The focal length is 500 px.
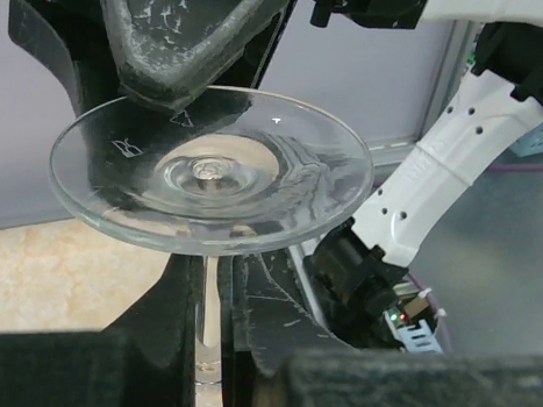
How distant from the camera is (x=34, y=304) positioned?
0.619 meters

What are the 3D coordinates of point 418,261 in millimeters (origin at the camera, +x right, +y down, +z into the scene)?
(195, 77, 706)

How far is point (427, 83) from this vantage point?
822mm

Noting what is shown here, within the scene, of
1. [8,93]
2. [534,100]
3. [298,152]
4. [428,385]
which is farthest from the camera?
[8,93]

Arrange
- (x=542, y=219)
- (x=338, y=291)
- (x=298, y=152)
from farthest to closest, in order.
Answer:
(x=542, y=219), (x=338, y=291), (x=298, y=152)

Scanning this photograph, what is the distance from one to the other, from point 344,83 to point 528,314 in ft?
1.302

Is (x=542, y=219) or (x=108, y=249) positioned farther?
(x=542, y=219)

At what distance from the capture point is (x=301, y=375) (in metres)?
0.035

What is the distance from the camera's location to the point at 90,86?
15.0 cm

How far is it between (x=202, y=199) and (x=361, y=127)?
2.518ft

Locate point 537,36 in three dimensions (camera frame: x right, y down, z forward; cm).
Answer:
(21.2, -13.4, 41.8)

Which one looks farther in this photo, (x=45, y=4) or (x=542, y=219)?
(x=542, y=219)

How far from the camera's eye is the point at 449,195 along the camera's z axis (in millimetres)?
491

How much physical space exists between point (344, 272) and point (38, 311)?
384 mm

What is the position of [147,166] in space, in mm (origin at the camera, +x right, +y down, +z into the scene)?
(-28, -8, 112)

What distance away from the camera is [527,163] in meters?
0.867

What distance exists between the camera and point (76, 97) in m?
0.152

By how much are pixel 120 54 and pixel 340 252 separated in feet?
1.430

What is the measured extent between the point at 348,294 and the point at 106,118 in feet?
1.395

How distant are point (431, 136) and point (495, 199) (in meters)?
0.369

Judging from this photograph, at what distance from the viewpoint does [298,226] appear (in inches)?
3.82

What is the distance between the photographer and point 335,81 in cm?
76.6
